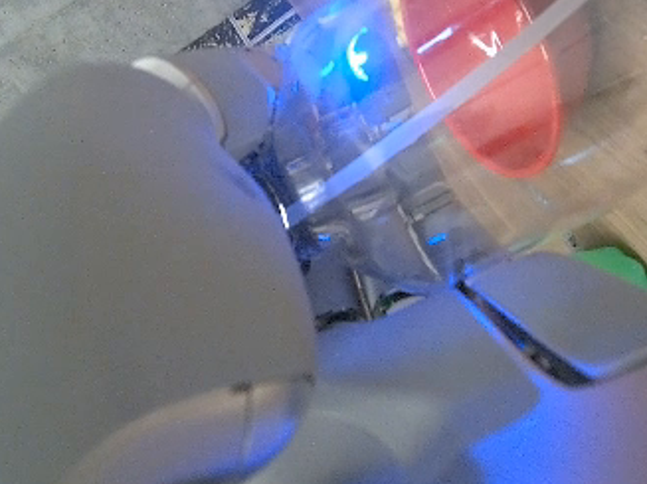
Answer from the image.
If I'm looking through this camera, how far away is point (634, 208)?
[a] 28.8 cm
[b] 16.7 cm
[a] 28.8 cm
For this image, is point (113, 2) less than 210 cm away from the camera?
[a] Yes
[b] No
[a] Yes
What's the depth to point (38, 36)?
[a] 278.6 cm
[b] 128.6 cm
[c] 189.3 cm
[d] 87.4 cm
[d] 87.4 cm
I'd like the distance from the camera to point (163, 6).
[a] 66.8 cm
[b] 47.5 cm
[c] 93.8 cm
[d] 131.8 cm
[c] 93.8 cm
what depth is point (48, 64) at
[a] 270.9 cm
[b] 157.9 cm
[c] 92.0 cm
[c] 92.0 cm
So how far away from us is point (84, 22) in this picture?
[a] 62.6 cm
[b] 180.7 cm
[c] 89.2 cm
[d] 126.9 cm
[c] 89.2 cm
